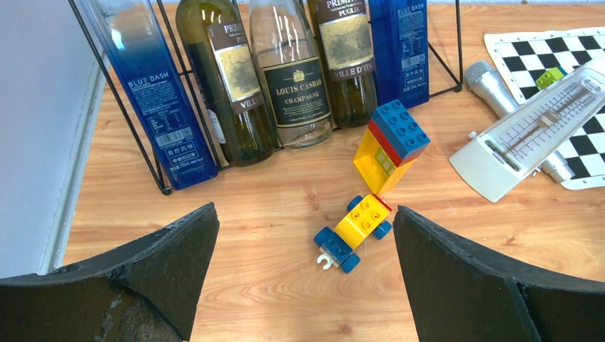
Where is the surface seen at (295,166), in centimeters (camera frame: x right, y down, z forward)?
(-1.9, -1.2, 46.1)

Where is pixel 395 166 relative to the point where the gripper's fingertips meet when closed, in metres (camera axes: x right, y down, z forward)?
(0.103, -0.027, 0.210)

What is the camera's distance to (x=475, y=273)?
0.259 feet

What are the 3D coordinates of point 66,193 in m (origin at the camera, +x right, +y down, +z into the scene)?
(-0.355, 0.028, 0.448)

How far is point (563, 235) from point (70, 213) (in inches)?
27.36

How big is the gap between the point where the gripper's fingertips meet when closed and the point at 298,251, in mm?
272

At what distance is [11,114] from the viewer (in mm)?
387

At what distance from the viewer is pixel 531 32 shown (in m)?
0.62

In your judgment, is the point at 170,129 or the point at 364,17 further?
the point at 364,17

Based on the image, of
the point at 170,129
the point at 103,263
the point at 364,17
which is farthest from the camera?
the point at 364,17

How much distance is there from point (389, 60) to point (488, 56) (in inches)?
10.82

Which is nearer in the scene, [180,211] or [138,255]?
[138,255]

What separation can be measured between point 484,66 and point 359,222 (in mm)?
375

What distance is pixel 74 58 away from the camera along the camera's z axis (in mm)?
516

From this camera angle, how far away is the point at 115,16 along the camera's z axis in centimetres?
30.7

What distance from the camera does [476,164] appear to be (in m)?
0.44

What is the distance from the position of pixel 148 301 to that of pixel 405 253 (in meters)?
0.10

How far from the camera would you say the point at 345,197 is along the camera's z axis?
44.4cm

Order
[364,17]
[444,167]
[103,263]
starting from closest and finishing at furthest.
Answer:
[103,263]
[364,17]
[444,167]

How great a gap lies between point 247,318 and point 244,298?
0.02 meters

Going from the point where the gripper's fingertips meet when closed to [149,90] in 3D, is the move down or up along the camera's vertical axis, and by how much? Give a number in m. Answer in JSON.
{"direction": "up", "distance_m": 0.109}

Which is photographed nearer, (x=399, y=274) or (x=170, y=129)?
(x=170, y=129)

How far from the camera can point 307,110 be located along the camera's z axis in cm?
39.8

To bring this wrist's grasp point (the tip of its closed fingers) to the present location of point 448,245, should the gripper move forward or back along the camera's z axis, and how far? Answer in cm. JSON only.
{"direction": "back", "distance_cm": 5.4}

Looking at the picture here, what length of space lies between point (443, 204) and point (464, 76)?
24.3cm

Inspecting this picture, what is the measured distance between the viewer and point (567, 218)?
449mm

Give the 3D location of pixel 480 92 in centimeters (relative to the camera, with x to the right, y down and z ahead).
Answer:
(29.1, -13.9, 51.7)
